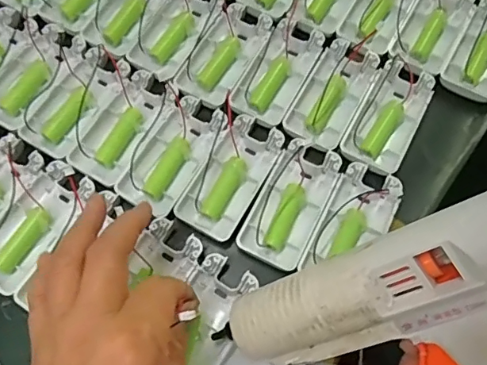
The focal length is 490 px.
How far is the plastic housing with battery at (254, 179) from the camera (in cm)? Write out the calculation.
Opposite edges: (253, 117), (188, 225)
Physical span: about 9.2 cm
Span in the image = sqrt((253 - 188)^2 + (225 - 117)^2) = 126 px
Depth = focal length * physical span / span in the image = 490 * 9.2 / 126 = 35.8 cm
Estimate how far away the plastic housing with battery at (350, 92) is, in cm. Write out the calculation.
Opposite edges: (347, 40), (293, 137)
Physical span: about 8.6 cm
Span in the image = sqrt((347 - 293)^2 + (137 - 40)^2) = 111 px
Depth = focal length * physical span / span in the image = 490 * 8.6 / 111 = 38.0 cm
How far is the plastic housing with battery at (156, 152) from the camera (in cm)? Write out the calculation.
Opposite edges: (199, 100), (129, 202)
Physical span: about 9.3 cm
Span in the image = sqrt((199 - 129)^2 + (202 - 100)^2) = 124 px
Depth = focal length * physical span / span in the image = 490 * 9.3 / 124 = 36.8 cm
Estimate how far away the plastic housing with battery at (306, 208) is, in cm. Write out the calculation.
Opposite edges: (329, 150), (269, 265)
Physical span: about 9.3 cm
Span in the image = sqrt((329 - 269)^2 + (265 - 150)^2) = 130 px
Depth = focal length * physical span / span in the image = 490 * 9.3 / 130 = 35.1 cm
